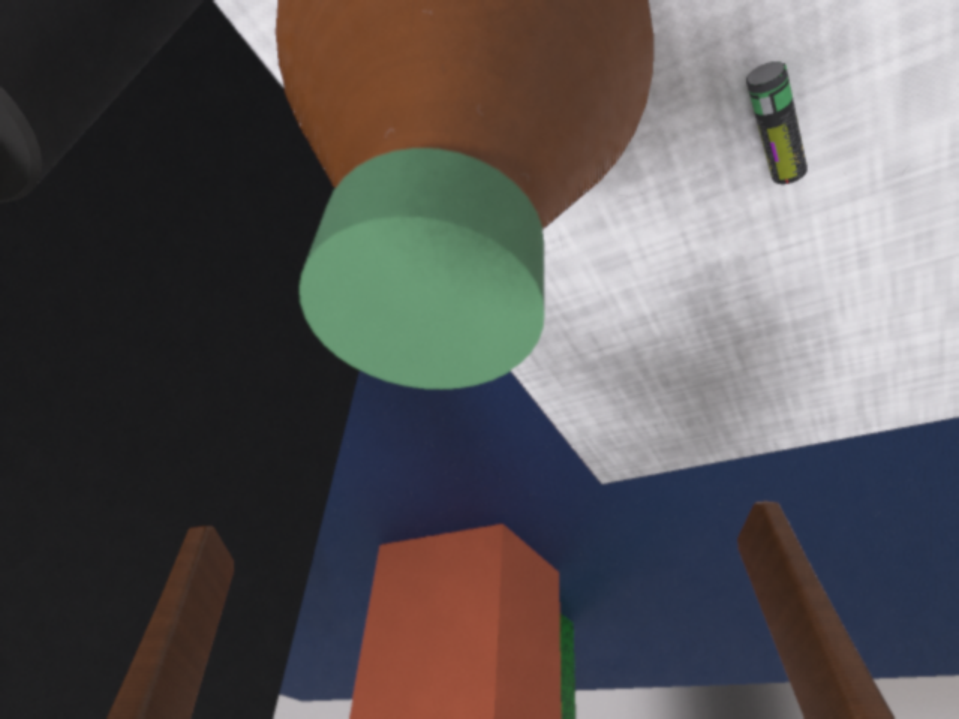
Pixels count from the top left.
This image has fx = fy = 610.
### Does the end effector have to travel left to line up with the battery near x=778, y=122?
No

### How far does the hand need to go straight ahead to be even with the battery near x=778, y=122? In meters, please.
0.166 m along the approach axis.

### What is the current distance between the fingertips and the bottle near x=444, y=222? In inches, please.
I'd put it at 3.2 in.

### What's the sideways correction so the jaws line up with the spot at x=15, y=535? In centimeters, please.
About 30.7 cm to the left, I think.

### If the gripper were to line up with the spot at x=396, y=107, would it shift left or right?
Left for the spot at x=396, y=107.

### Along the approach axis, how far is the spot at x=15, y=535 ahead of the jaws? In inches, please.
Roughly 6.3 in ahead of the tips.

